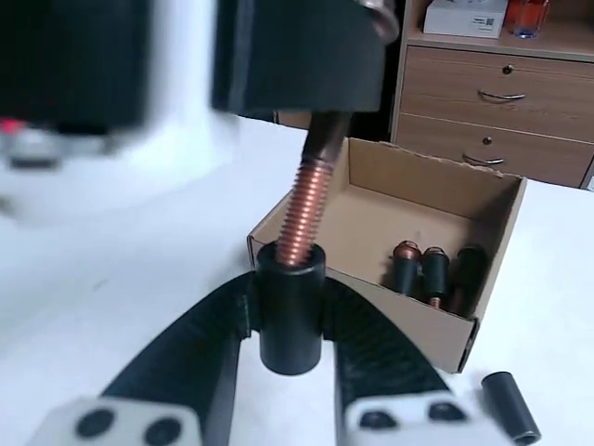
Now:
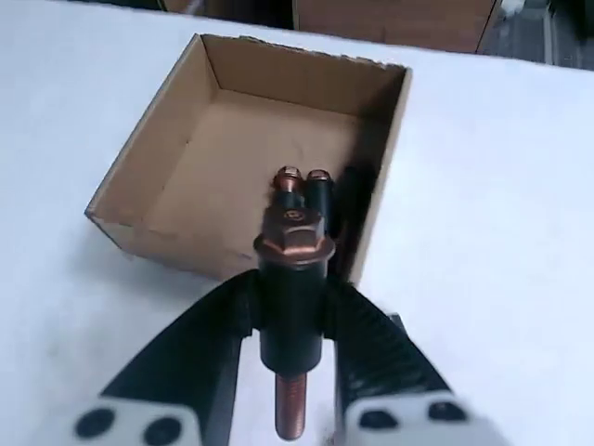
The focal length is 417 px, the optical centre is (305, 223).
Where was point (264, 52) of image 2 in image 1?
[397, 156]
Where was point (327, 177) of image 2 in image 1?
[443, 253]
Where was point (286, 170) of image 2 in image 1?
[406, 242]
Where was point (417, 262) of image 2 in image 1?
[530, 343]
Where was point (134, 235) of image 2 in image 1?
hidden
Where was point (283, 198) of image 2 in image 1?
[402, 265]
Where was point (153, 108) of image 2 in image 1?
hidden
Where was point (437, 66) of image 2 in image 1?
[544, 192]
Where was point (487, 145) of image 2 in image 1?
out of view
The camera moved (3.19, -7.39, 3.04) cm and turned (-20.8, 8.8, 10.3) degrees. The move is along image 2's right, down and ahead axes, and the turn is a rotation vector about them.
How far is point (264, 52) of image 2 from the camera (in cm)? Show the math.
In image 1: (397, 156)
Lens distortion: small
Corrected for the turn = (397, 156) rotated by (20.8, -8.8, -10.3) degrees = (310, -25)
Shift in y = -25 - 52 = -77 px
Pixels from centre = -25 - 223 = -248 px
Depth = (focal length × move down - pixels from centre × move ahead) / shift = (417 × (-7.39) - (-248) × 3.04) / (-77) = (-3081.63 - (-753.92)) / (-77) = -2327.71 / (-77) = 30.2 cm
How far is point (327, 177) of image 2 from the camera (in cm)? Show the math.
In image 1: (443, 253)
Lens distortion: small
Corrected for the turn = (443, 253) rotated by (20.8, -8.8, -10.3) degrees = (369, 80)
Shift in y = 80 - 177 = -97 px
Pixels from centre = 80 - 223 = -143 px
Depth = (focal length × move down - pixels from centre × move ahead) / shift = (417 × (-7.39) - (-143) × 3.04) / (-97) = (-3081.63 - (-434.72)) / (-97) = -2646.91 / (-97) = 27.3 cm
